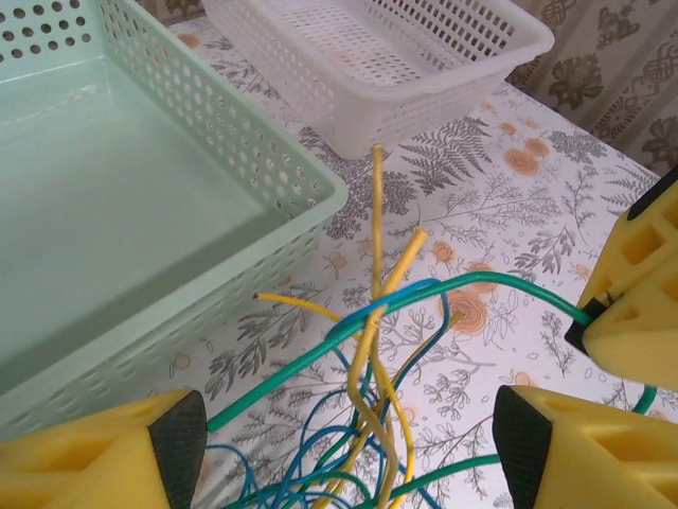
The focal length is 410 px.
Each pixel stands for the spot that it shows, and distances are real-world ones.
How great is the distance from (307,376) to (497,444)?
189 millimetres

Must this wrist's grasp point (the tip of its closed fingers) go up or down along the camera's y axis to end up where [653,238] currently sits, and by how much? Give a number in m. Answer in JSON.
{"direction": "up", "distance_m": 0.039}

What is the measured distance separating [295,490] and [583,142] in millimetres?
495

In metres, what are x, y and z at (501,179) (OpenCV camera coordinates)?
(0.164, -0.078, 0.425)

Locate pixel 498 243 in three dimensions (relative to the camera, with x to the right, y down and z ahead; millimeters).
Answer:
(141, -11, 372)

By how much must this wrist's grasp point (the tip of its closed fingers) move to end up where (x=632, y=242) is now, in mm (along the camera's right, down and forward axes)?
(80, -38, 21)

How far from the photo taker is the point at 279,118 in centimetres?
41.2

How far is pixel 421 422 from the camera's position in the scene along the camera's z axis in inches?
10.51

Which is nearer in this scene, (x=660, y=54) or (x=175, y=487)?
(x=175, y=487)

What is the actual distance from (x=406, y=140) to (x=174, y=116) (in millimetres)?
227

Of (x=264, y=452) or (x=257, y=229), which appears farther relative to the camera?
(x=257, y=229)

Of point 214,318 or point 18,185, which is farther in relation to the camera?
point 18,185

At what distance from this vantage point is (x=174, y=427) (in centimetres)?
7.9

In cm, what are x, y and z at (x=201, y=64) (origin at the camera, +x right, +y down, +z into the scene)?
(-10.6, -14.3, 30.8)

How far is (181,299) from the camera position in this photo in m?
0.197

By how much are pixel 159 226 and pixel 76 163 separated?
3.65 inches

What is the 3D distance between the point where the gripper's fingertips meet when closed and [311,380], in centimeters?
18.3

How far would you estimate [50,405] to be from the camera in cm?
19.0

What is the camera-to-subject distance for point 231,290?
0.814 ft

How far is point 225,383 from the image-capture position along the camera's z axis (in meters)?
0.258

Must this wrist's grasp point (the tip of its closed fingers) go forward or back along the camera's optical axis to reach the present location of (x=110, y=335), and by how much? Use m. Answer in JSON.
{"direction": "forward", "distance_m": 0.087}

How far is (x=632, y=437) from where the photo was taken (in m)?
0.069

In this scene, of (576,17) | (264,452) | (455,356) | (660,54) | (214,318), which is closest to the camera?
(264,452)

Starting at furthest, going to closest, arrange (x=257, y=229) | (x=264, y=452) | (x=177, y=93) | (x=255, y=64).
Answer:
(x=255, y=64)
(x=177, y=93)
(x=257, y=229)
(x=264, y=452)

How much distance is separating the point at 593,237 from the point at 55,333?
45.3 cm

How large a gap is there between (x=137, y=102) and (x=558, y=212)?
422 mm

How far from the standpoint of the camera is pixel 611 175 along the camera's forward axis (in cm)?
46.7
